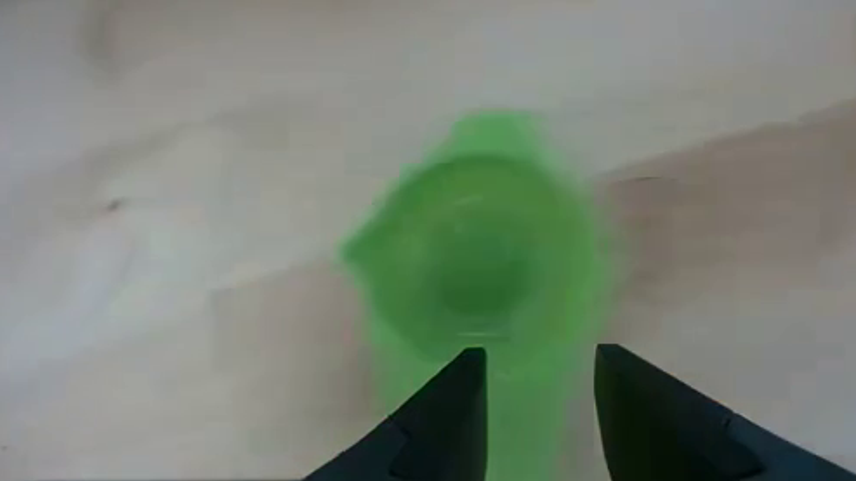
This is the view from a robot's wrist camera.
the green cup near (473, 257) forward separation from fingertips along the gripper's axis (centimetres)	4.3
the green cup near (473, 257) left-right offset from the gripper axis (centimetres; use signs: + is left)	1.4
